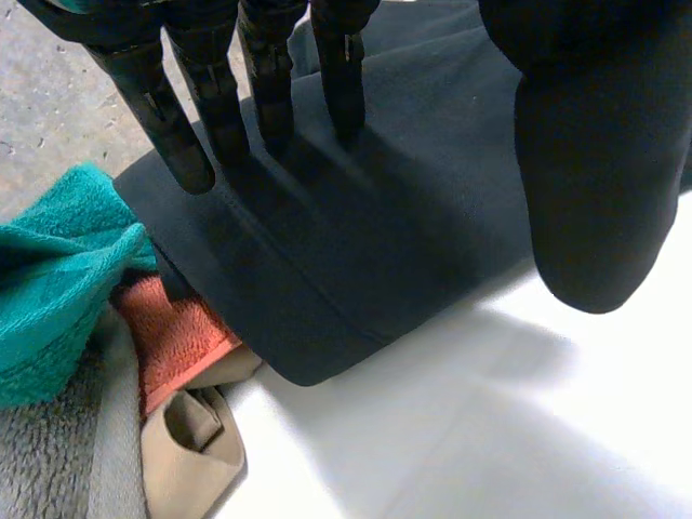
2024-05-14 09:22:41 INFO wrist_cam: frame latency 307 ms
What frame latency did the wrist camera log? The logged frame latency was 307 ms.
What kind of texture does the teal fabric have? It has a fuzzy, looped texture like terry towelling.
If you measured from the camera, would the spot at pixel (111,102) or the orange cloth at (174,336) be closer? That's the orange cloth at (174,336).
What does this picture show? A black robotic hand reaches over a dark piece of fabric on a white surface, with a pile of teal, orange, grey and tan fabrics beside it.
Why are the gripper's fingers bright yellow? They aren't yellow; the fingers are black.
